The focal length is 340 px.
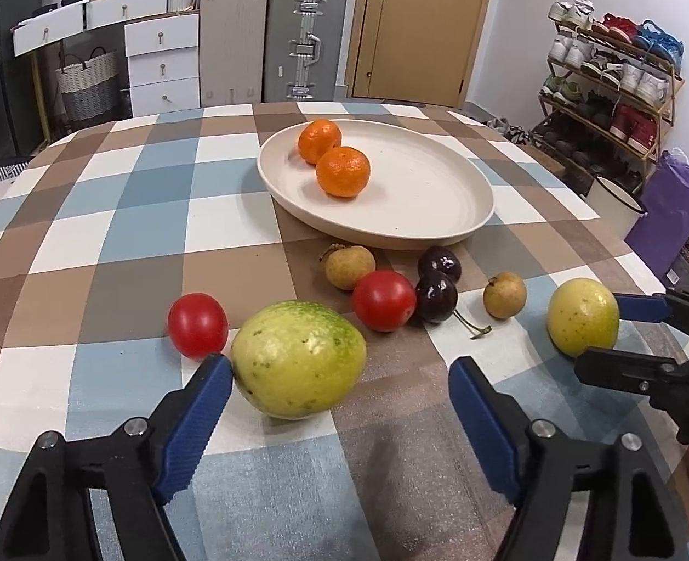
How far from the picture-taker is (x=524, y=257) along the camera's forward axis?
24.6 cm

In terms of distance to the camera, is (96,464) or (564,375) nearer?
(96,464)

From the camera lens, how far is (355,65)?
180.8cm

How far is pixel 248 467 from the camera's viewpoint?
120mm

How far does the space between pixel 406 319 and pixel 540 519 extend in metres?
0.13

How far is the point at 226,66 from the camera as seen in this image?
121.5 centimetres

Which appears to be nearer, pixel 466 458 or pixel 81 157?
pixel 466 458

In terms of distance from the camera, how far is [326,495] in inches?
4.58

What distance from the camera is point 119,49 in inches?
43.57

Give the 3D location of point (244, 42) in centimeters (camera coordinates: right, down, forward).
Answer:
(-43.6, -103.3, 115.6)

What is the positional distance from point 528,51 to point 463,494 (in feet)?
7.60

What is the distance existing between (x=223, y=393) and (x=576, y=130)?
1839 mm

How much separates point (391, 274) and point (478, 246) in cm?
11.2

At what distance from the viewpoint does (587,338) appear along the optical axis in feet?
0.50

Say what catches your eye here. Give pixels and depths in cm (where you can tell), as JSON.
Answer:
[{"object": "cream plate", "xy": [420, 219], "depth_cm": 25.3}, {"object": "door", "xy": [426, 11], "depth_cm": 159.5}, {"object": "shoe rack", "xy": [618, 82]}, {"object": "checked cloth", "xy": [130, 230], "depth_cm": 20.7}, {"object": "green-yellow passion fruit", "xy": [298, 358], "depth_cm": 11.1}, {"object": "yellow passion fruit", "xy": [583, 315], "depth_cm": 15.4}]

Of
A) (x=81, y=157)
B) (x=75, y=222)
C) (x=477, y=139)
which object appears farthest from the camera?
(x=477, y=139)

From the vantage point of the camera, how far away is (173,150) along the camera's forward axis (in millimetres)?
297

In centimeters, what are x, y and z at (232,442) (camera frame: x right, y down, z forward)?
(-4.7, 6.9, 12.6)
